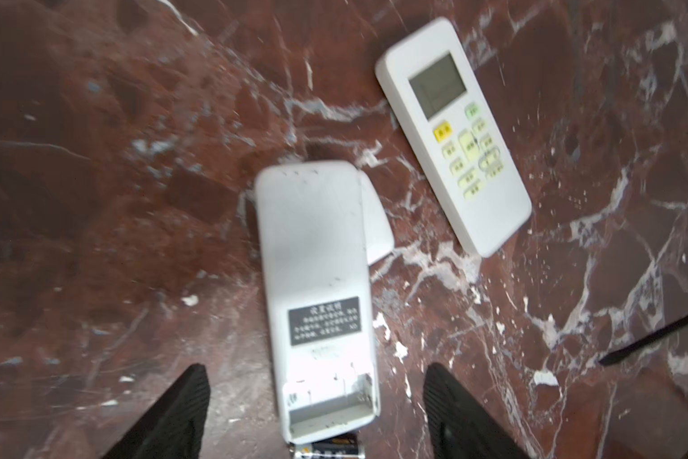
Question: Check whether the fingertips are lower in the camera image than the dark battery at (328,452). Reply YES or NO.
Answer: NO.

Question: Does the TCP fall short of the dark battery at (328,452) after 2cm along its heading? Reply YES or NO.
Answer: YES

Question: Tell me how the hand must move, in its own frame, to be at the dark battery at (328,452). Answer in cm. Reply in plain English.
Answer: The hand-frame displacement from the fingertips to the dark battery at (328,452) is 0.8cm to the right, 9.6cm down and 3.0cm forward.

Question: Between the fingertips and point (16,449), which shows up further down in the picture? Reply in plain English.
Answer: Point (16,449) is further down in the picture.

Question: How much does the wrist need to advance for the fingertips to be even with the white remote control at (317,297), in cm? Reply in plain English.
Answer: Ignoring sideways offset, the white remote control at (317,297) is ahead of the fingertips along the tool axis by 5.6cm.

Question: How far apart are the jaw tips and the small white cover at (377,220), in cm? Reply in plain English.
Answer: The distance separating the small white cover at (377,220) from the fingertips is 10.3cm.

